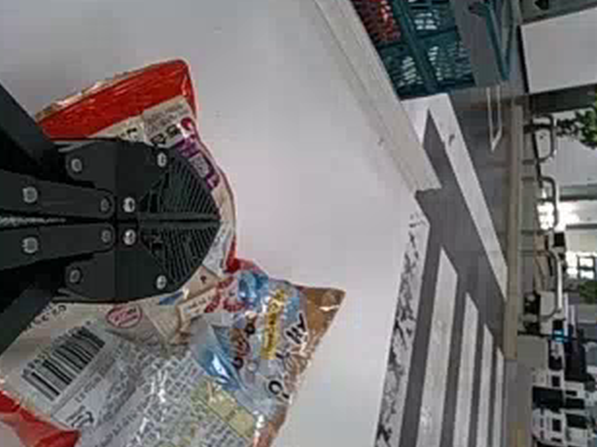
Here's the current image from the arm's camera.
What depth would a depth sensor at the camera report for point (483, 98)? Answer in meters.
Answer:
The camera is 5.15 m from point (483, 98).
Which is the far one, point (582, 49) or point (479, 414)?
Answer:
Probably point (582, 49).
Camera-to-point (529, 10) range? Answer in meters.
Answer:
Depth: 8.24 m.
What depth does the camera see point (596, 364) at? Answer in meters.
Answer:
9.30 m, roughly.
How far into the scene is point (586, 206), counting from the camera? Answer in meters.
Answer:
Maybe 11.26 m.
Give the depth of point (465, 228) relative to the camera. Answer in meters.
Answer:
4.03 m, roughly.
